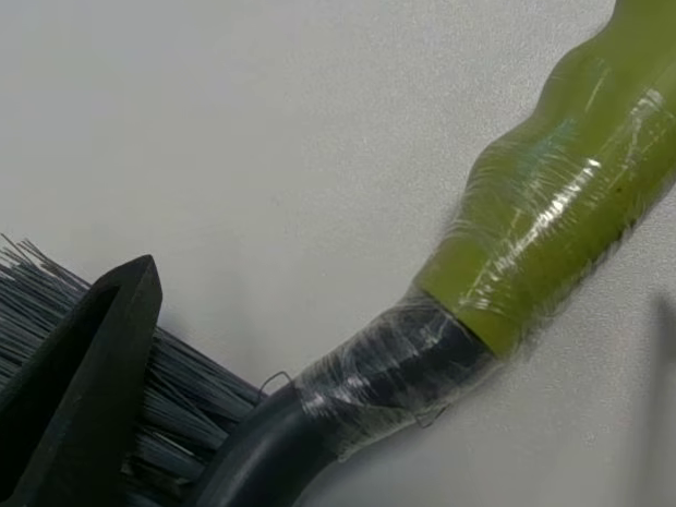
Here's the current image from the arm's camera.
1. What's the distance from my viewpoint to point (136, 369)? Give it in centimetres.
Approx. 10.8 centimetres.
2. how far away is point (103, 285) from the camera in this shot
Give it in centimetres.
Approx. 11.0 centimetres.
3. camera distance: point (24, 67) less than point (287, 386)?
No.
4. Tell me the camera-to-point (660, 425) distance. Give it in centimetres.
Approx. 13.1 centimetres.
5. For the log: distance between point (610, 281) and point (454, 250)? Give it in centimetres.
Approx. 4.0 centimetres.
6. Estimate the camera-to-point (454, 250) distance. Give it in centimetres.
Approx. 11.8 centimetres.
